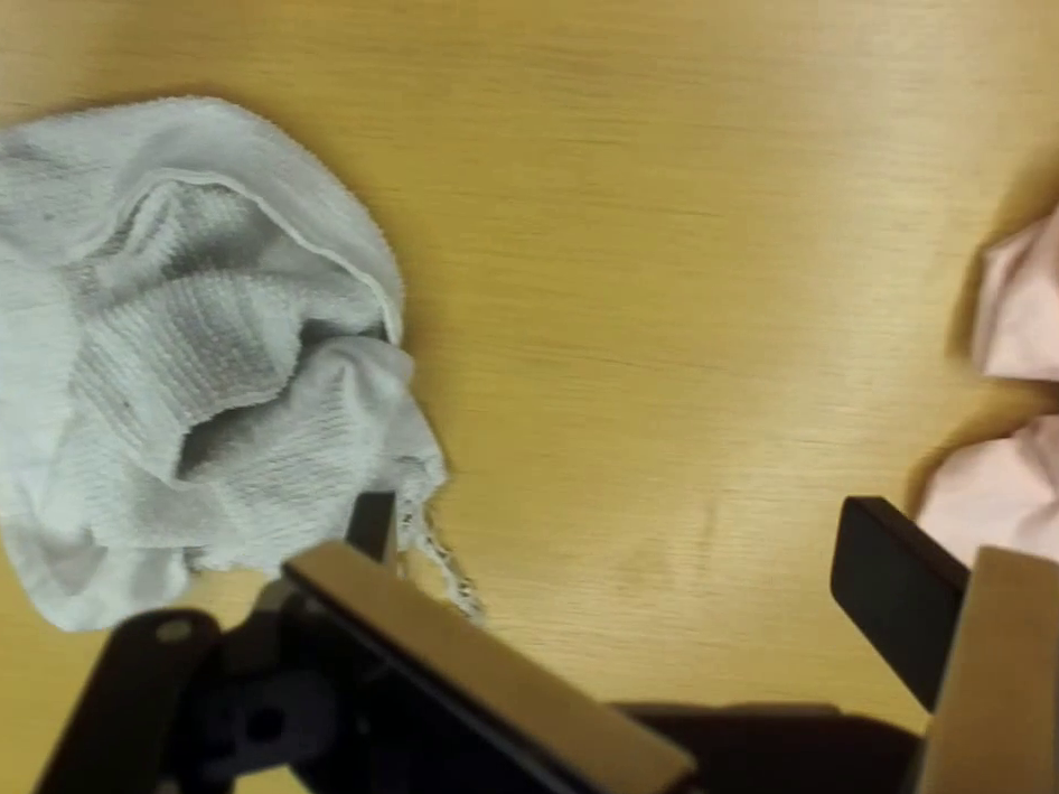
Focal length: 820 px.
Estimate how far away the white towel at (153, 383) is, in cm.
42.5
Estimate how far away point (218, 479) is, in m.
0.41
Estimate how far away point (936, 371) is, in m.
0.39
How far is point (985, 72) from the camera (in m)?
0.35
